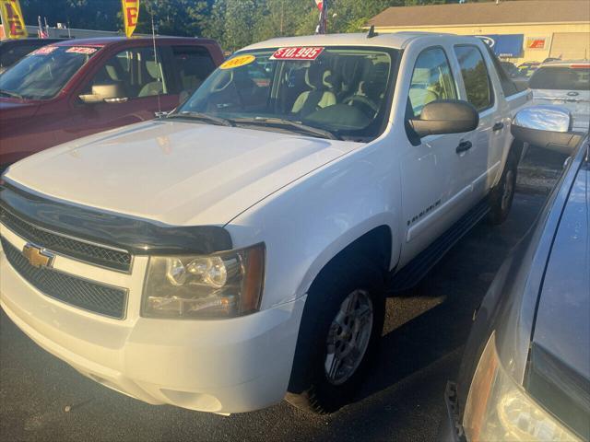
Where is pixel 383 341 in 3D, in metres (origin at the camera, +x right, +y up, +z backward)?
(0.56, -0.76, -3.02)

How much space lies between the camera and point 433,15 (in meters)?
36.0

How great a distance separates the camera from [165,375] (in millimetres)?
1655

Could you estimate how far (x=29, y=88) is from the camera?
499 centimetres

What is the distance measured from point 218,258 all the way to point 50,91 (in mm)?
4117

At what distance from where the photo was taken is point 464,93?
140 inches

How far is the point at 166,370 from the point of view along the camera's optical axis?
1648 millimetres

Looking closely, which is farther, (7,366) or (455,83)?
(455,83)

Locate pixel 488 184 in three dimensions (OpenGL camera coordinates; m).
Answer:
(1.73, 0.33, -4.26)

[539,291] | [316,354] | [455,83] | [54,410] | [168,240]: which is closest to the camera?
[539,291]

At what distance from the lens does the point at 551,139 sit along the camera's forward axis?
2951mm

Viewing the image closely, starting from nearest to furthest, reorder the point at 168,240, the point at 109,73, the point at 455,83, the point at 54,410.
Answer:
the point at 168,240 < the point at 54,410 < the point at 455,83 < the point at 109,73

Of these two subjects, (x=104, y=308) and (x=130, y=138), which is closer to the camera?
(x=104, y=308)

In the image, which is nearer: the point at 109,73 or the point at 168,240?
the point at 168,240

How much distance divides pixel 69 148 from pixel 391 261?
190 cm

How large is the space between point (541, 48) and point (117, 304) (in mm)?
35991

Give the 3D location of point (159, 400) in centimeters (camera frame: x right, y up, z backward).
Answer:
(-51, -68, -180)

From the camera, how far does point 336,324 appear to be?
2.21 m

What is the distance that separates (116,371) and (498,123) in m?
3.67

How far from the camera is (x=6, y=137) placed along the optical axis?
427 centimetres

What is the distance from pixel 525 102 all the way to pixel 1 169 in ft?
17.2

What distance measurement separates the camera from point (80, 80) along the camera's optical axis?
4.91 metres

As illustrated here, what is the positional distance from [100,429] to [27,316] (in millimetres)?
693
